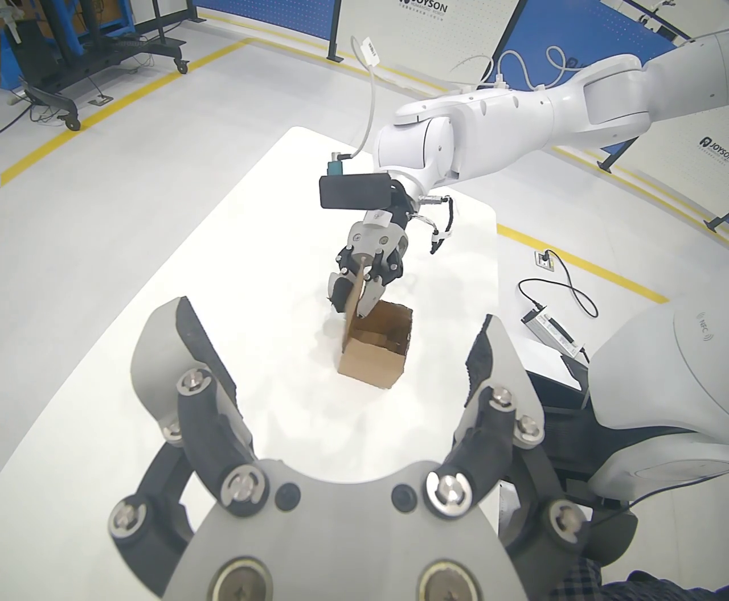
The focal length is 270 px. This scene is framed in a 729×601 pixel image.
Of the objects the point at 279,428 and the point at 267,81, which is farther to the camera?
the point at 267,81

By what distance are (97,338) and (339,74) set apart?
281.7 centimetres

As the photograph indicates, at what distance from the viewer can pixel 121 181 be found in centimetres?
127.8

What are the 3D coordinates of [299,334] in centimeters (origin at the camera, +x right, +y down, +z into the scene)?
(-7.5, 4.5, 41.8)

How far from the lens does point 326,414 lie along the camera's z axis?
36.4 centimetres

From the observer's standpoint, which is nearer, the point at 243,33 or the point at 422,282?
the point at 422,282

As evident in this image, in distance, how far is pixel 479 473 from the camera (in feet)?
0.215

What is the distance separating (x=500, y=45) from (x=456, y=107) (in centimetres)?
287.7

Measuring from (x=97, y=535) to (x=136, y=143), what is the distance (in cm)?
189.2

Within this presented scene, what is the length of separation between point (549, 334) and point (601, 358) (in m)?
0.934

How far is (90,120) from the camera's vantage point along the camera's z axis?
1.471m

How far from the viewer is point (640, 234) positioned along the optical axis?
6.823ft

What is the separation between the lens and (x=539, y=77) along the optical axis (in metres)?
2.205

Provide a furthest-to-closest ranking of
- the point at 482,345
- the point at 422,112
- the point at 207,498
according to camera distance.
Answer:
the point at 422,112, the point at 207,498, the point at 482,345

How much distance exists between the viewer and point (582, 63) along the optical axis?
79.24 inches

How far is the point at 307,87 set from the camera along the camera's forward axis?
84.68 inches

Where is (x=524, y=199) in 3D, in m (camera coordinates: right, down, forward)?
(1.300, -0.782, 1.956)

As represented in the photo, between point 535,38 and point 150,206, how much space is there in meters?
3.092

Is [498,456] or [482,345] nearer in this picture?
[498,456]

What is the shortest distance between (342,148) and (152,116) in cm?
166.9

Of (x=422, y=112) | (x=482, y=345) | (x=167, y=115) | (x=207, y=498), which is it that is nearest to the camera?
(x=482, y=345)

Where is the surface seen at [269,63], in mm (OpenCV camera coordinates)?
(-696, -2119, 2271)

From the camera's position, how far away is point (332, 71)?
2.420m
